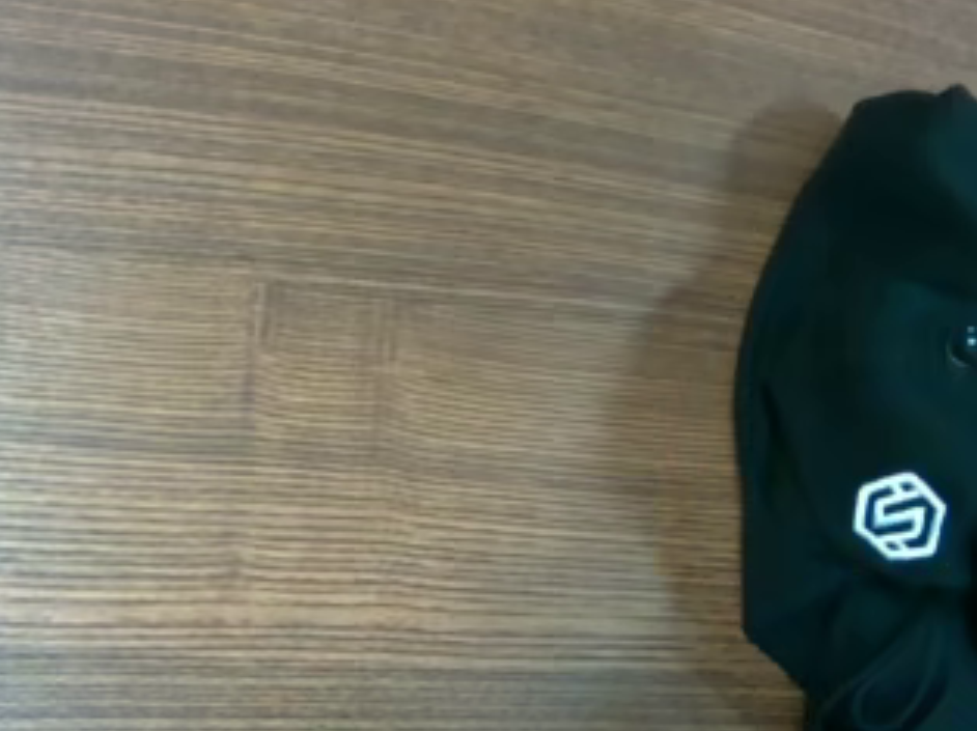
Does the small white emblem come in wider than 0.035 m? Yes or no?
No.
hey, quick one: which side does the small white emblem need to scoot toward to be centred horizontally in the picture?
Left.
